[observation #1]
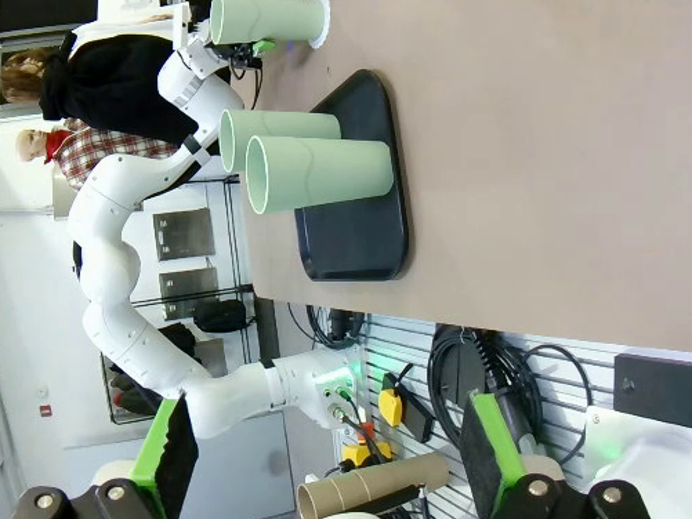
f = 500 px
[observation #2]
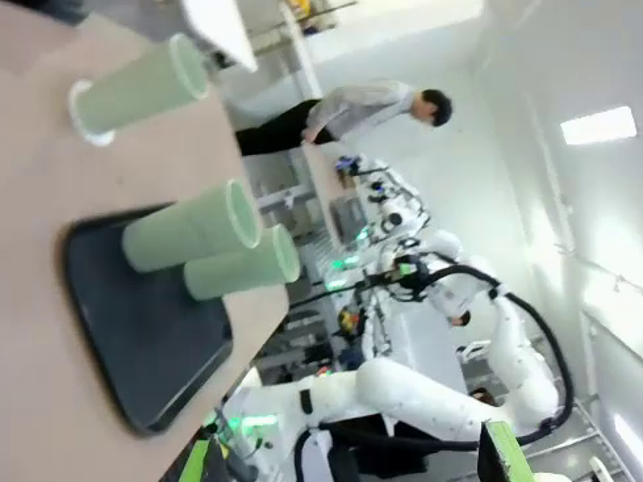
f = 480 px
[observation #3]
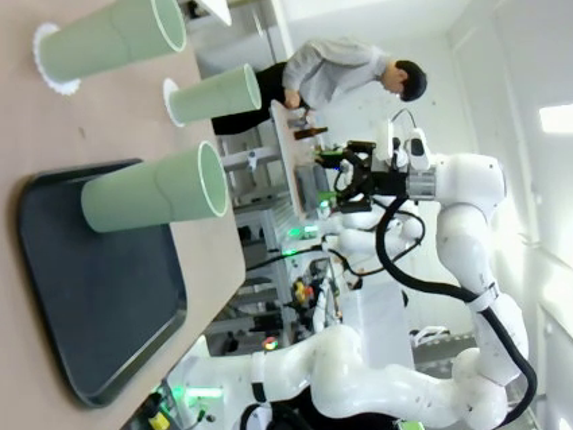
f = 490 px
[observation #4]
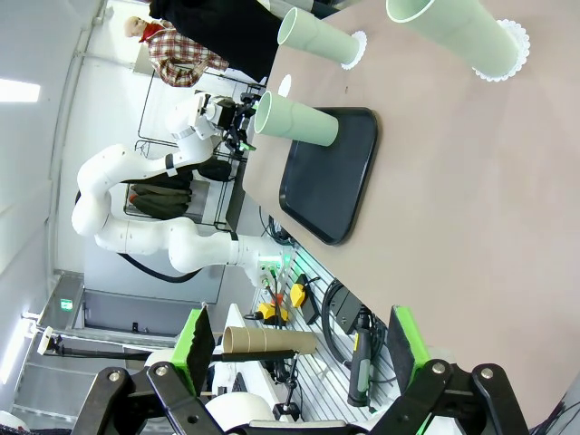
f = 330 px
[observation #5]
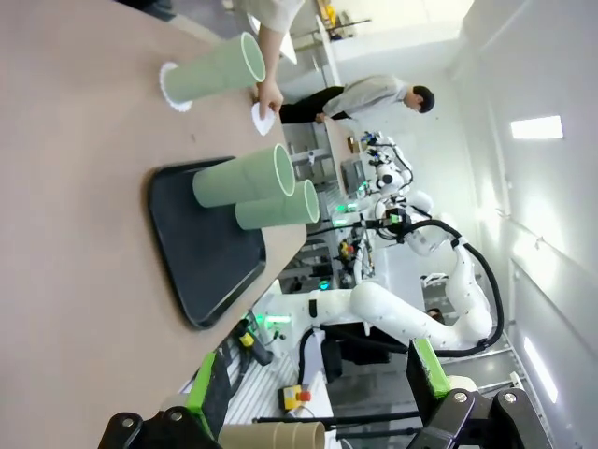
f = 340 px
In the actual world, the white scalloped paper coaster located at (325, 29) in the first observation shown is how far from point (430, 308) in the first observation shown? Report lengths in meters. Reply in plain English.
Between the white scalloped paper coaster located at (325, 29) in the first observation shown and point (430, 308) in the first observation shown, the distance is 0.44 metres.

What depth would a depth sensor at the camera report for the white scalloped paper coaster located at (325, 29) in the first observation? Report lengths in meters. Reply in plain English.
The camera sees the white scalloped paper coaster located at (325, 29) in the first observation at a depth of 0.70 metres.

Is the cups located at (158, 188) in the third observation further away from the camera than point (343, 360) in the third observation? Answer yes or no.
No

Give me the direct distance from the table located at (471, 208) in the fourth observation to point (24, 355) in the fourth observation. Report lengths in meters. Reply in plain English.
The estimated distance from point (24, 355) in the fourth observation to the table located at (471, 208) in the fourth observation is 3.91 metres.

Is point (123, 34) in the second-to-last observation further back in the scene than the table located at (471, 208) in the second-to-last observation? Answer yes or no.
Yes

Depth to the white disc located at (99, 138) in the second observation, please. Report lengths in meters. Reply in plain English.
In camera coordinates, the white disc located at (99, 138) in the second observation has a depth of 0.58 metres.

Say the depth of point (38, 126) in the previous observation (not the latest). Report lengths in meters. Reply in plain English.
In camera coordinates, point (38, 126) in the previous observation (not the latest) has a depth of 2.61 metres.

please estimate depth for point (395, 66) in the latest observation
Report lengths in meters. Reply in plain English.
Relative to the camera, point (395, 66) in the latest observation sits at a depth of 3.94 metres.

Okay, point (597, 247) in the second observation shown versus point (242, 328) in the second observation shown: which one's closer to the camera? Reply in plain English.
Between point (597, 247) in the second observation shown and point (242, 328) in the second observation shown, the one closer to the camera is point (242, 328) in the second observation shown.

